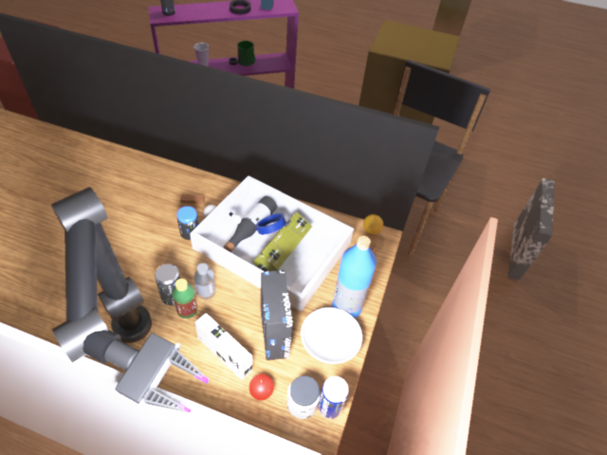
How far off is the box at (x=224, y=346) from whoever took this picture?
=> 1.24 m.
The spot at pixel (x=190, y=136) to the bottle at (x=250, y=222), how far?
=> 0.67 m.
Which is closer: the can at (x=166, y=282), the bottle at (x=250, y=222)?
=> The can.
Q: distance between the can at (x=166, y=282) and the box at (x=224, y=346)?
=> 0.24 m.
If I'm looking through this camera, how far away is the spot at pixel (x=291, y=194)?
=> 2.06 m.
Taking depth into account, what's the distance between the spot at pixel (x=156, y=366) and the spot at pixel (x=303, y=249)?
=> 0.71 m.
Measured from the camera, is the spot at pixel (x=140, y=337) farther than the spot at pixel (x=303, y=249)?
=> No.
